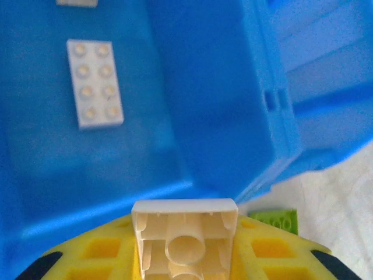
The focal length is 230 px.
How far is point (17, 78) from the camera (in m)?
0.164
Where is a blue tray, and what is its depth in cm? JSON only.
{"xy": [233, 117], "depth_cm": 14.5}
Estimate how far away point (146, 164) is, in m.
0.198
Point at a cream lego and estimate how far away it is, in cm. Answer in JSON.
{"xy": [185, 233], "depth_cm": 7.0}
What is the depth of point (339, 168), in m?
0.332
